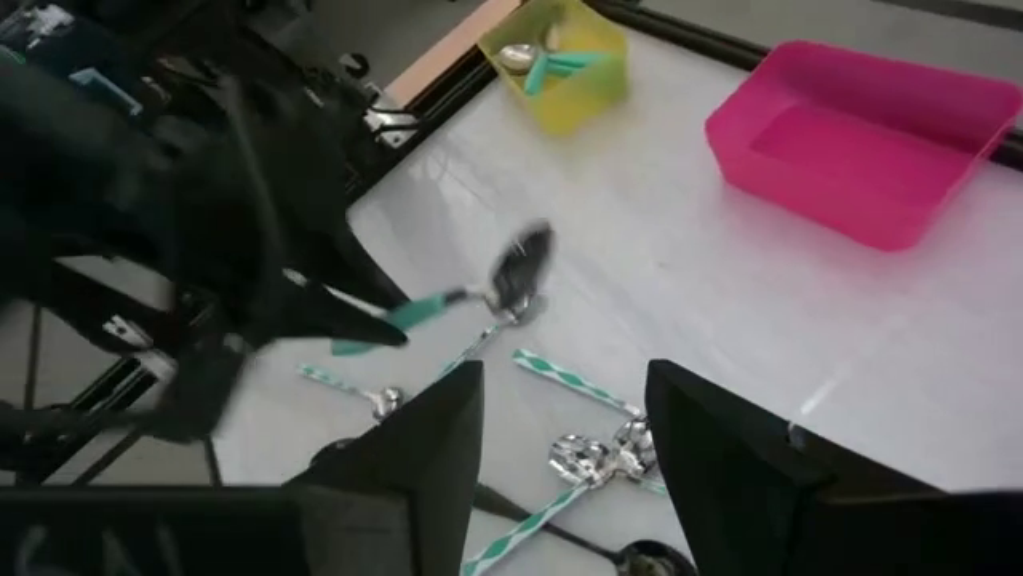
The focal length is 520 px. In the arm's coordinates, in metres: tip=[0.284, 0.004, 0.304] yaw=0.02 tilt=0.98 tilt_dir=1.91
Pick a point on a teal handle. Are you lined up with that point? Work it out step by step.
Teal handle: pixel (523, 528)
Spot straight below the gripper: (727, 533)
Gap right in the picture ≈ -0.147 m
Gap up in the picture ≈ 0.010 m
Picture right, in the arm's axes = (cos(yaw), sin(yaw)) = (cos(0.02), sin(0.02)) = (1.000, 0.020)
Picture up, in the arm's axes = (-sin(yaw), cos(yaw)) = (-0.020, 1.000)
Move = gap right × picture right + gap up × picture up = -0.147 × (1.000, 0.020) + 0.010 × (-0.020, 1.000) = (-0.147, 0.007) m
Target = tip + move = (0.284, 0.004) + (-0.147, 0.007) = (0.137, 0.011) m
Length of the move = √((-0.147)² + 0.007²) = 0.147 m
Lined up (within 0.02 m)? 0.147 ≥ 0.02, so no
